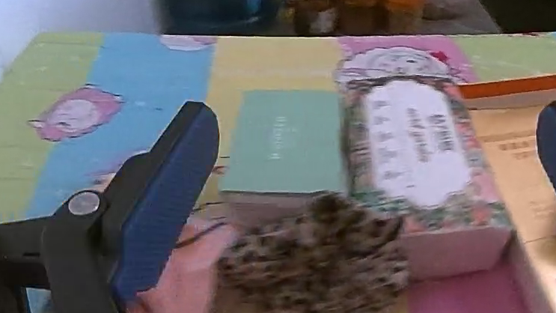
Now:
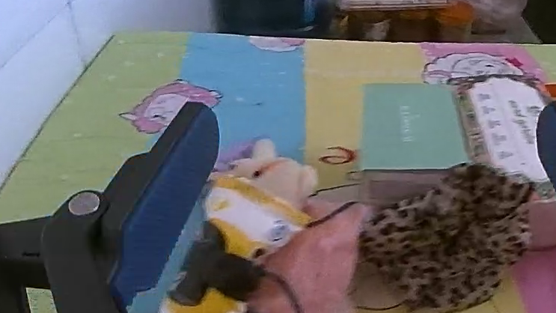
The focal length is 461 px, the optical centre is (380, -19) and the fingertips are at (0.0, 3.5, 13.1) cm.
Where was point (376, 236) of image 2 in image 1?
[237, 263]
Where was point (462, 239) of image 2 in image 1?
[333, 272]
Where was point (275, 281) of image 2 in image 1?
[139, 303]
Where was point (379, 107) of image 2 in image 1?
[253, 118]
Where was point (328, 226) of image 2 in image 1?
[194, 248]
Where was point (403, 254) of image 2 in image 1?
[272, 283]
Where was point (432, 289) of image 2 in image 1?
out of view
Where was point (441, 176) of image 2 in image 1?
[304, 202]
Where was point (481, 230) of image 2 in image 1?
[348, 265]
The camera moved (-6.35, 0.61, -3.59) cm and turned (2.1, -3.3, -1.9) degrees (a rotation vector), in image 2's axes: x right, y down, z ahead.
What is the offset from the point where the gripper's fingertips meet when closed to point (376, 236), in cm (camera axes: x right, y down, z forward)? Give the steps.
Match in image 1: (237, 263)
Lens distortion: too large to triangulate
Depth ≈ 22.6 cm
Right of the camera ≈ -0.2 cm
Down from the camera ≈ 14.0 cm
Offset = (right, down, depth) − fingertips = (-0.2, 14.0, 22.6) − (0.0, 3.5, 13.1) = (-0.2, 10.5, 9.5) cm
Between the fingers? no
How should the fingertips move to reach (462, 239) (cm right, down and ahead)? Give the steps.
Match in image 1: (333, 272)
Lens distortion: too large to triangulate
Depth ≈ 22.8 cm
Right of the camera ≈ 4.6 cm
Down from the camera ≈ 14.6 cm
Offset = (right, down, depth) − fingertips = (4.6, 14.6, 22.8) − (0.0, 3.5, 13.1) = (4.6, 11.1, 9.7) cm
Between the fingers? no
